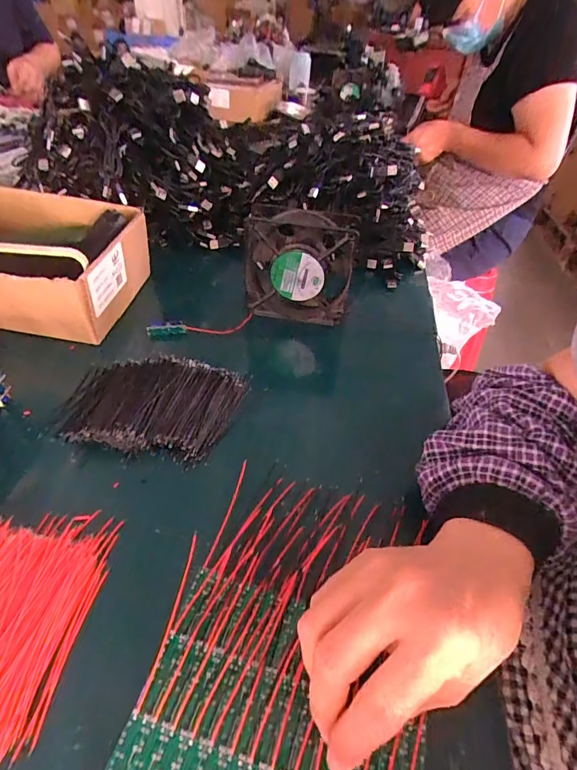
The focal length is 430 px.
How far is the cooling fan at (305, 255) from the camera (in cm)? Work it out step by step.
Endpoints: (300, 208), (300, 322)
Physical size ≈ 13.1 cm
Size in pixels = 322 - 208 = 114 px
Distance = focal length * physical size / size in pixels = 430 * 13.1 / 114 = 49.4 cm
